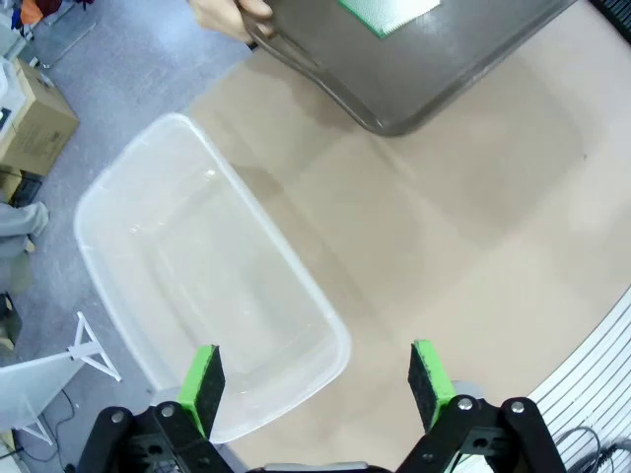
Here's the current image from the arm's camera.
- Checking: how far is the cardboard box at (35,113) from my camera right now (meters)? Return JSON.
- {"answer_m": 1.252}
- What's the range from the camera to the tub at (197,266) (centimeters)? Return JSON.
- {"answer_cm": 44.3}
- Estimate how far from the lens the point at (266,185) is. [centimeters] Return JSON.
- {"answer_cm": 43.5}
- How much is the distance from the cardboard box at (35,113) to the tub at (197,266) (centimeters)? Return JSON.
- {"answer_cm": 159.7}
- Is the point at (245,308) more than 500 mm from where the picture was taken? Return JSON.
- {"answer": false}
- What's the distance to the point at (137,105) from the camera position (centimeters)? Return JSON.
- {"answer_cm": 148.4}
